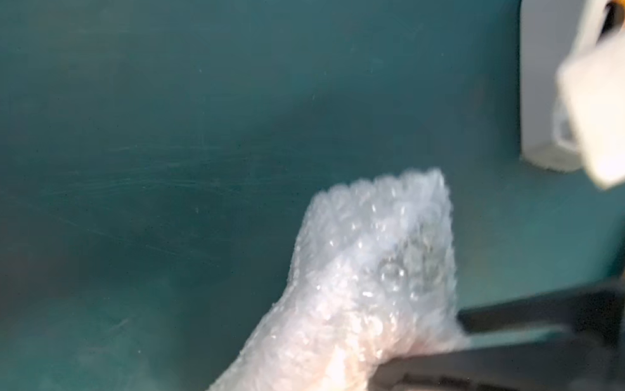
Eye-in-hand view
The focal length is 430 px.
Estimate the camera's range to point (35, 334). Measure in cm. 17.4 cm, roughly.
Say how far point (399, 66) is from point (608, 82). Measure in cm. About 17.2 cm, straight-line.
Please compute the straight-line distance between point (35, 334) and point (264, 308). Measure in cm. It's about 9.9 cm.
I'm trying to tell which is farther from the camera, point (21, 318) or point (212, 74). Point (212, 74) is more distant.
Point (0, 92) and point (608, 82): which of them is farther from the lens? It's point (0, 92).
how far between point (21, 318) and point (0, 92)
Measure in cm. Approximately 9.0 cm.
